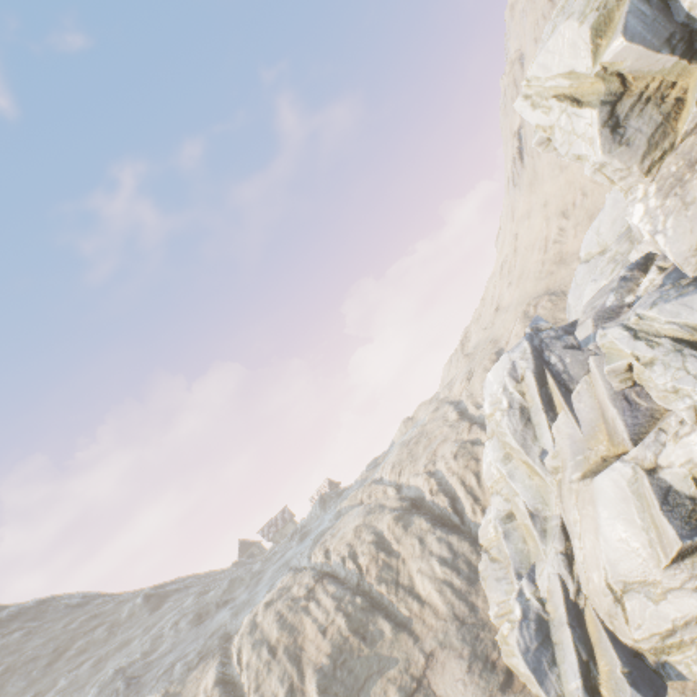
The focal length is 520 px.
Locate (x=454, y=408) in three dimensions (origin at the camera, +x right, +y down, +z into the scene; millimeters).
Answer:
(10145, 5613, 49374)

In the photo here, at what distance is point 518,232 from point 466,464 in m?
40.3

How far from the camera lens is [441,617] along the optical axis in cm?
2778

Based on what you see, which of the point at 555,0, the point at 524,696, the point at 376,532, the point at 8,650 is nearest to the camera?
the point at 524,696

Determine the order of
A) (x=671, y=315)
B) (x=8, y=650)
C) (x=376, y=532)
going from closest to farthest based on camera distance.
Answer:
(x=671, y=315) < (x=376, y=532) < (x=8, y=650)

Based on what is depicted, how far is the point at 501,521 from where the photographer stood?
2773 cm

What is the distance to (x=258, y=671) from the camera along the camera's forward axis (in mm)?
33779

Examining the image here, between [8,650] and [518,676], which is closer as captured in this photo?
[518,676]

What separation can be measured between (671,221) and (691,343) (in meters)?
6.38

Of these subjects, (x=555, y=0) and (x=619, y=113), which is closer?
(x=619, y=113)

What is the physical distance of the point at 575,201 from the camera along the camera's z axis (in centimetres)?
5096

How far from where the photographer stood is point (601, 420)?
73.3 feet

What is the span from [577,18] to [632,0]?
2.60 m

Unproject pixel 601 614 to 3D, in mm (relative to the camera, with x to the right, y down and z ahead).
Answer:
(9509, 9908, 19687)

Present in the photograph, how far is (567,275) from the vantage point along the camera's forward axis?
45475 millimetres

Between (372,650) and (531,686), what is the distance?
34.7 feet

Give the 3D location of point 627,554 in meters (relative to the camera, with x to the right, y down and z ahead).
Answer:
(10.27, 7.50, 19.18)

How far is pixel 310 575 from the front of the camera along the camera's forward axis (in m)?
40.6

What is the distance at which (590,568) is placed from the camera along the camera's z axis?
20.5m

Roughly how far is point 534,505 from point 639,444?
7.14 metres

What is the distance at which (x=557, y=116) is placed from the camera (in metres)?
26.0

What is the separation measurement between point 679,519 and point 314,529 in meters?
50.5

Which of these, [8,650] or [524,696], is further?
[8,650]
